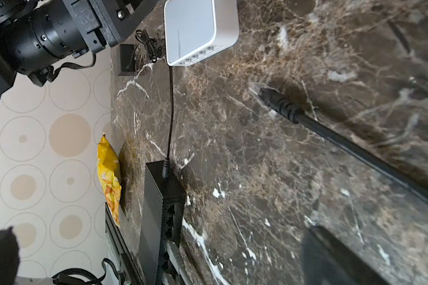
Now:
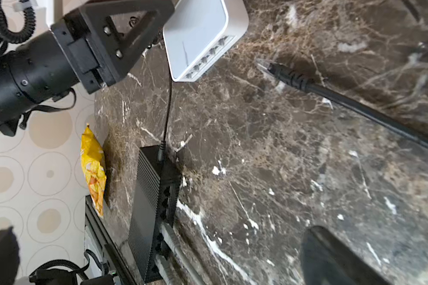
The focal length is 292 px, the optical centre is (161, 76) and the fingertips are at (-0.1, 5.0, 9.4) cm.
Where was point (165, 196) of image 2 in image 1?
[170, 214]
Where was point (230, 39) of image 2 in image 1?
[219, 47]
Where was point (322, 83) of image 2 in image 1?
[312, 112]
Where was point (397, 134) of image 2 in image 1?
[388, 178]
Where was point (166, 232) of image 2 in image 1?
[171, 251]
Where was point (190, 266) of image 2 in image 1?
out of view
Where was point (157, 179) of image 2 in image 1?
[161, 197]
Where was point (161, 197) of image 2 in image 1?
[166, 215]
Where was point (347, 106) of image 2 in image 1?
[335, 142]
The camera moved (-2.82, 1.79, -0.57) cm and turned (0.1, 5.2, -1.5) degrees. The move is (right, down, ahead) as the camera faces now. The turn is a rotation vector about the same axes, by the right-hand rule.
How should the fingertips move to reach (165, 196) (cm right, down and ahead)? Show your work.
Same point in image 1: (170, 214)
Lens distortion: small
Without the rotation = (170, 214) rotated by (-0.1, -5.2, 1.5) degrees = (140, 215)
Shift in x = 140 − 165 = -25 px
Pixels from centre = 140 − 161 = -21 px
Depth = (focal length × move right − pixels from centre × move ahead) / shift = (292 × (-2.82) − (-21) × (-0.57)) / (-25) = (-823.44 − 11.97) / (-25) = -835.41 / (-25) = 33.4 cm
Right of the camera ≈ 0.4 cm
Down from the camera ≈ 12.8 cm
From the fingertips = (right, down, depth) − fingertips = (0.4, 12.8, 33.4) − (-0.1, 5.0, 9.4) = (0.5, 7.8, 24.0) cm
Between the fingers? no
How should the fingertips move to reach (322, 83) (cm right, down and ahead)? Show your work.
Same point in image 1: (312, 112)
Lens distortion: small
Without the rotation = (312, 112) rotated by (-0.1, -5.2, 1.5) degrees = (279, 114)
Shift in x = 279 − 322 = -43 px
Pixels from centre = 279 − 161 = 118 px
Depth = (focal length × move right − pixels from centre × move ahead) / shift = (292 × (-2.82) − 118 × (-0.57)) / (-43) = (-823.44 − (-67.26)) / (-43) = -756.18 / (-43) = 17.6 cm
Right of the camera = (x − centre x) × depth / focal length = (322 − 161) × 17.6 / 292 = 9.7 cm
Down from the camera = (y − centre y) × depth / focal length = (83 − 76) × 17.6 / 292 = 0.4 cm
From the fingertips = (right, down, depth) − fingertips = (9.7, 0.4, 17.6) − (-0.1, 5.0, 9.4) = (9.8, -4.6, 8.2) cm
Between the fingers? no
